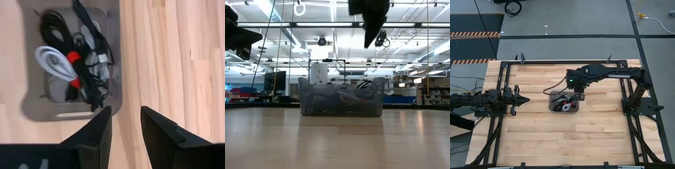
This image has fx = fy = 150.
How much further along its pointing direction must the tool tip go to reach the level of the grey tray @ [31, 105]? A rough figure will do. Reply in plain English.
Something like 15 centimeters.
Which way should the end effector shift to line up with the grey tray @ [31, 105], left or right? Reply in plain English.
Hmm, left.
